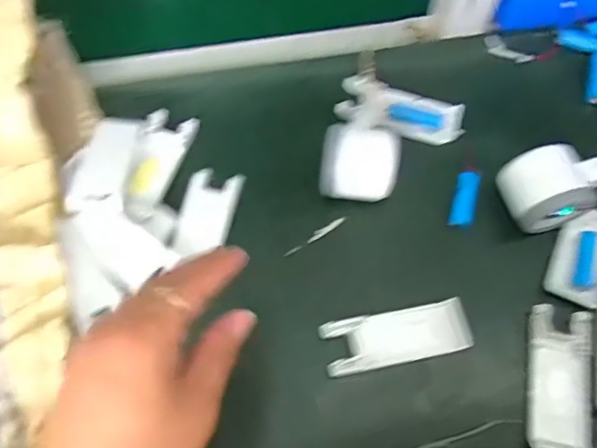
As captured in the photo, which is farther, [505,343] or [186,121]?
[186,121]

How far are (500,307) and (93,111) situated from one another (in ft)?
1.297

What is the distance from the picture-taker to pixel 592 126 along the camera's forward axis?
0.514 meters

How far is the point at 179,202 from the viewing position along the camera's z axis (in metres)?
0.452

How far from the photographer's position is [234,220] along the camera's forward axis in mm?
449

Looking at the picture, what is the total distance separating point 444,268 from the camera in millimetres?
440

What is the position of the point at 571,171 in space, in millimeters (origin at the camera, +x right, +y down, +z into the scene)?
(217, -42, 425)

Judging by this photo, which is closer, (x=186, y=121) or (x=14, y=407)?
(x=14, y=407)

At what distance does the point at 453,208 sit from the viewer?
1.483ft

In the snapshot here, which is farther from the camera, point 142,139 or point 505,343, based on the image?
point 142,139

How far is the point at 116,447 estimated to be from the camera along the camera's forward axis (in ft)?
0.739

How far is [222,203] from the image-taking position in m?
0.450

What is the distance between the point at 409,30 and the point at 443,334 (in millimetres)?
305

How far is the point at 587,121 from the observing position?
0.517 meters

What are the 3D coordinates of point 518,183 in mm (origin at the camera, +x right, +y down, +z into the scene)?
(179, -33, 436)

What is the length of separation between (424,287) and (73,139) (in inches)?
13.16

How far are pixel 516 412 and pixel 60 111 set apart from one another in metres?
0.454

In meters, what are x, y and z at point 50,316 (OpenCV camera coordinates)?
(-0.170, 0.063, 0.369)

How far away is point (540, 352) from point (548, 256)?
0.267 ft

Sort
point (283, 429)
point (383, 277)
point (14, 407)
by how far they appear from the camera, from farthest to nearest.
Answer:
point (383, 277)
point (283, 429)
point (14, 407)

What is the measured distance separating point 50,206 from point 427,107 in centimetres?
33.4

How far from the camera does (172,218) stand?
0.442 meters

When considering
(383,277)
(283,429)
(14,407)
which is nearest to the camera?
(14,407)
